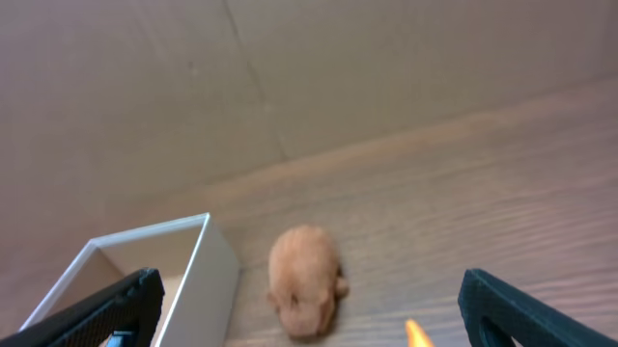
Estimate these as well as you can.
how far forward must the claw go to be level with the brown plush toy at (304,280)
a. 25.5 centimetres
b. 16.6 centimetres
b
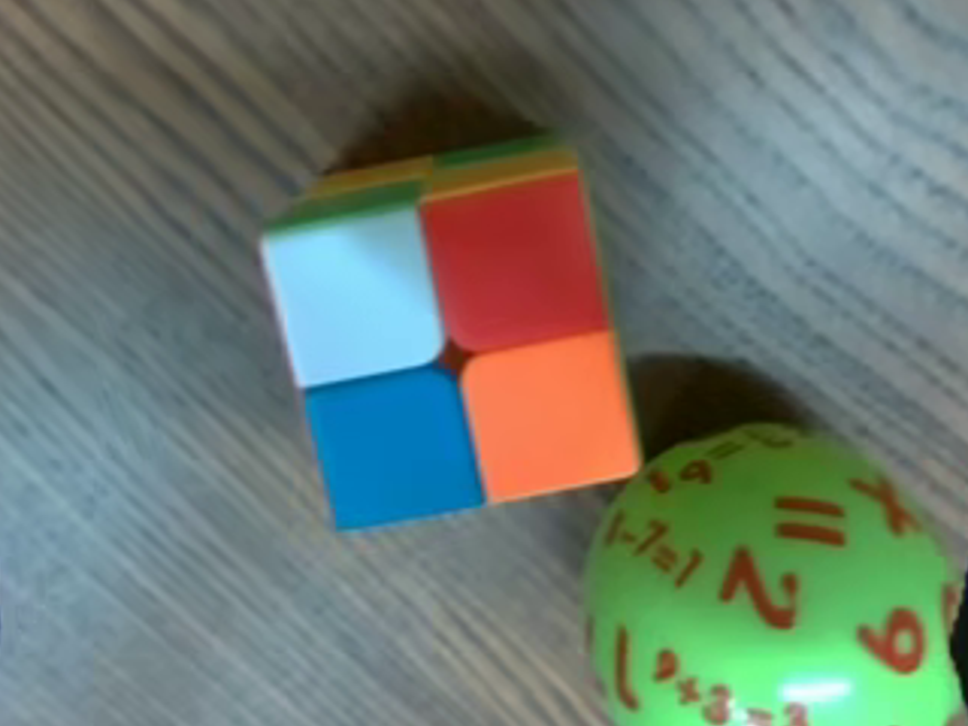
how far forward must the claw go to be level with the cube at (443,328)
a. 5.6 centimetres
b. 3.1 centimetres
a
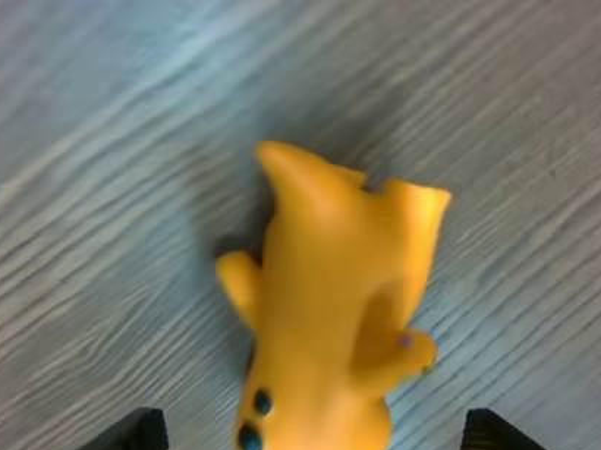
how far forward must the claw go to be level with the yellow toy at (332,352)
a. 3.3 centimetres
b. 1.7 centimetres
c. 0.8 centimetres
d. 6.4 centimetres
d
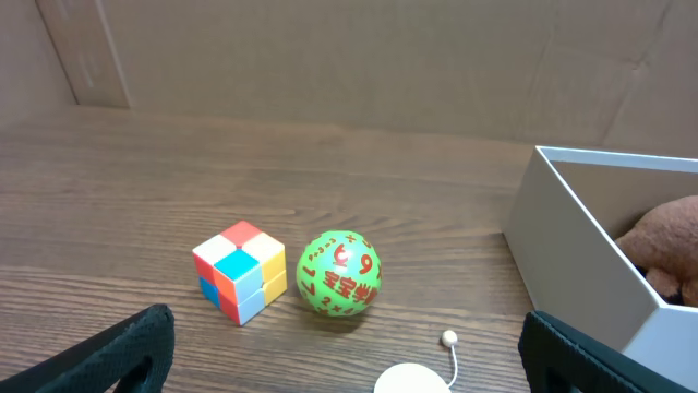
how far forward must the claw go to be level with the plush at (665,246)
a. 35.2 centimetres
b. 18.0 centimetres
b
